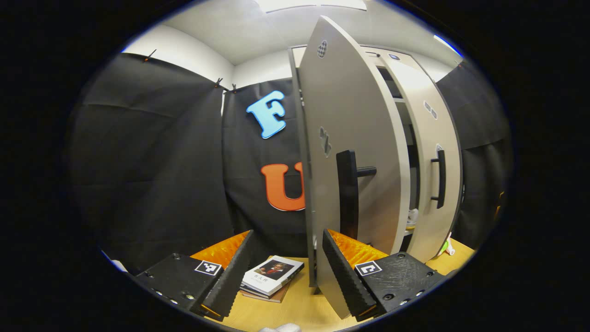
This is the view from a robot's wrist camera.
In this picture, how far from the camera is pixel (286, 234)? ~33.2 inches
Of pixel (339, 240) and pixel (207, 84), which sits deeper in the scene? Pixel (207, 84)
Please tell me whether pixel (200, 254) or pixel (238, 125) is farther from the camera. Pixel (238, 125)
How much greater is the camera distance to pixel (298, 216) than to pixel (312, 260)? ~19.2 inches
